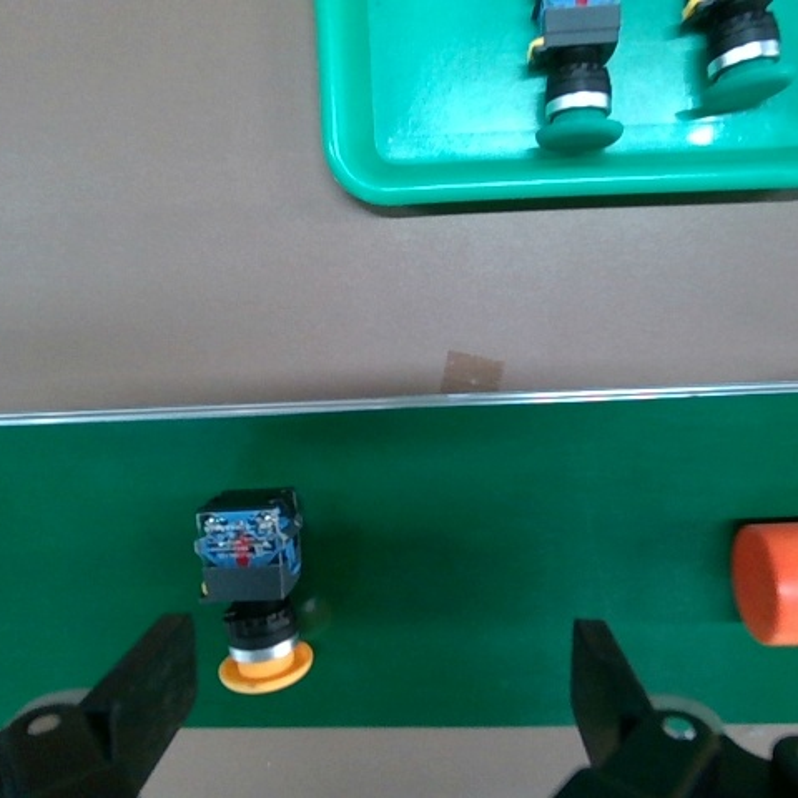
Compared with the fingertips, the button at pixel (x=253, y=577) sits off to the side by 57 millimetres left.
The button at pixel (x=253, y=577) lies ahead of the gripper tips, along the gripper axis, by 82 millimetres.
